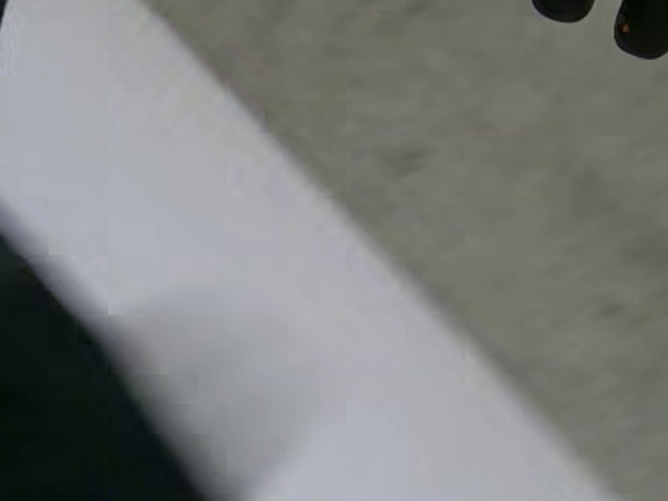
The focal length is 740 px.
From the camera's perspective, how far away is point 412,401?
473mm

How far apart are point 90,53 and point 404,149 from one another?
0.26 m

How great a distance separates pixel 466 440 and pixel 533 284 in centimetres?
16.0

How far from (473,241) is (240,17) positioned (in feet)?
0.91

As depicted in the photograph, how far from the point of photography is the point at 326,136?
62.6cm

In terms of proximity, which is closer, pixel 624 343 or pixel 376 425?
pixel 376 425

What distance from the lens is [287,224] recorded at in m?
0.54

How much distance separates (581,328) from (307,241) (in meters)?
0.23

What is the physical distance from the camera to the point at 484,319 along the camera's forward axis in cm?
61.3

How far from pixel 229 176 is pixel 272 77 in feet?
0.47

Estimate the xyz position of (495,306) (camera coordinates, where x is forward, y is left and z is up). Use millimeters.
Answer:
(608, -134, -46)

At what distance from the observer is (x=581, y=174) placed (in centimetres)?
56.4

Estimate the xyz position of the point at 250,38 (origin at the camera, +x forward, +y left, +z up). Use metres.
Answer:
(0.631, 0.073, 0.185)

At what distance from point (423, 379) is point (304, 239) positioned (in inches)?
5.11

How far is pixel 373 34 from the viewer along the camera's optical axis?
1.952 feet

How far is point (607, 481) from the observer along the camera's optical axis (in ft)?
1.99

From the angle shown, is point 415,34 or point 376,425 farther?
point 415,34

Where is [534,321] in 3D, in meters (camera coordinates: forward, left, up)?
(0.599, -0.164, -0.057)

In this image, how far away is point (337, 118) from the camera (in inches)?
24.38

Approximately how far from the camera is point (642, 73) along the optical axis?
534 mm

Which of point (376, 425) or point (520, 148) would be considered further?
point (520, 148)
